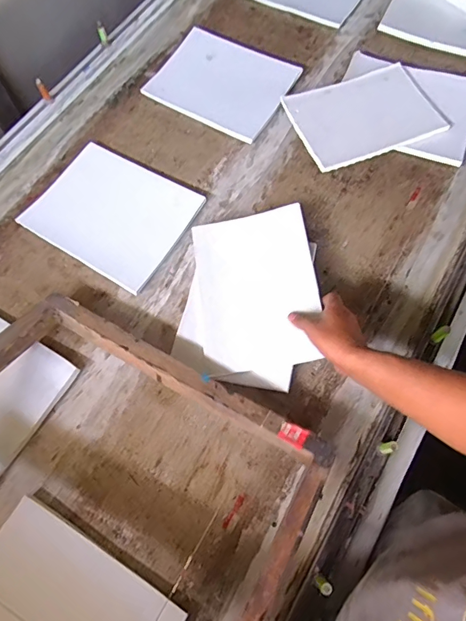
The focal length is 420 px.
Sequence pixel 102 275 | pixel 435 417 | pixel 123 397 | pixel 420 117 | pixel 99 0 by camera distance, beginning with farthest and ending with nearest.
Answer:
pixel 99 0 > pixel 420 117 > pixel 102 275 > pixel 123 397 > pixel 435 417

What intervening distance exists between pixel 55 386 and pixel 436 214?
27.91 inches

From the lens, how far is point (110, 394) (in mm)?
658

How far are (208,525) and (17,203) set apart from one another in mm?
645

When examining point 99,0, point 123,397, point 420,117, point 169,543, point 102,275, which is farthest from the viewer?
point 99,0

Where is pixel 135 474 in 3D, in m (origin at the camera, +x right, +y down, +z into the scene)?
(-0.141, 0.239, 0.616)

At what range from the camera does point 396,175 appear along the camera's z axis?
78.1 cm

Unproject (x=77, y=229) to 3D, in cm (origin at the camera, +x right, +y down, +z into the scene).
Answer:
(-27.5, -14.3, 74.9)

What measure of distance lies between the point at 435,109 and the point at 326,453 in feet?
2.22

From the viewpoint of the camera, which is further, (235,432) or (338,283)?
(338,283)

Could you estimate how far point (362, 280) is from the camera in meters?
0.72

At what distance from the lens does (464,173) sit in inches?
30.48

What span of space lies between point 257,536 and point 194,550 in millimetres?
88

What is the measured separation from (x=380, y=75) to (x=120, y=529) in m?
0.92

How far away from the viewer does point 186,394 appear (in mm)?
614

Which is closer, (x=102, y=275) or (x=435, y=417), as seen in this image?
(x=435, y=417)

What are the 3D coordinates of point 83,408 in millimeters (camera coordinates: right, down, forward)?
(-228, 151, 650)

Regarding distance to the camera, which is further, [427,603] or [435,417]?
[435,417]

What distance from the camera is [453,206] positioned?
29.90 inches

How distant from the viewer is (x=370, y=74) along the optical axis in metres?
0.83

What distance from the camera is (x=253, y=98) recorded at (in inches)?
33.49

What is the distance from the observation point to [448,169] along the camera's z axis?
777mm

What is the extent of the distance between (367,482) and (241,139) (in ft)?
2.10
